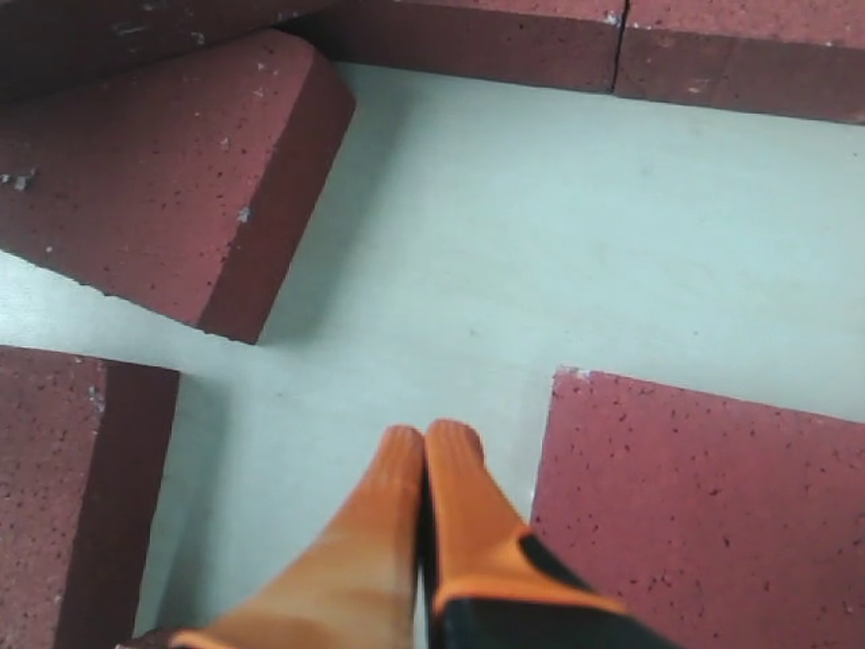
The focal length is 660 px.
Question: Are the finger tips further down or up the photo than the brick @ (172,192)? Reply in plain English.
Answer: The finger tips are further down in the photo.

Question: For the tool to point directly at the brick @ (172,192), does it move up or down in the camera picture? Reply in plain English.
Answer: Go up.

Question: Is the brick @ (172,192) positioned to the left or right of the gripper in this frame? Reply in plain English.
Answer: Pretty sure it's left.

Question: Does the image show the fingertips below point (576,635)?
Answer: No.

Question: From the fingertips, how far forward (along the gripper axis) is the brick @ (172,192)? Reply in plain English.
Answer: 15.4 cm more.

